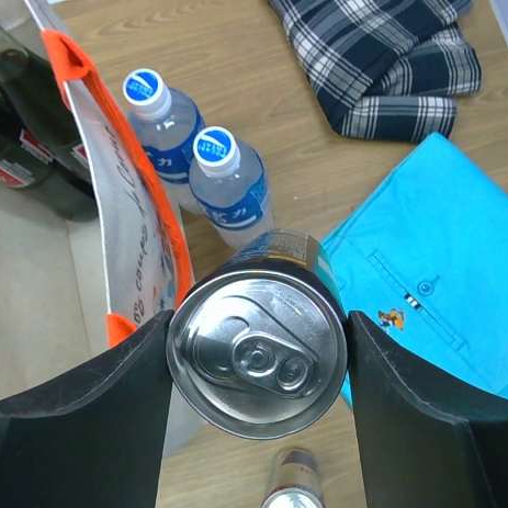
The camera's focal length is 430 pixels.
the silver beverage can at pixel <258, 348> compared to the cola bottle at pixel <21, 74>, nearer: silver beverage can
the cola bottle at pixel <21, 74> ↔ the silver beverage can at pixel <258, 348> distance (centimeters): 27
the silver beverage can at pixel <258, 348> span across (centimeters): 6
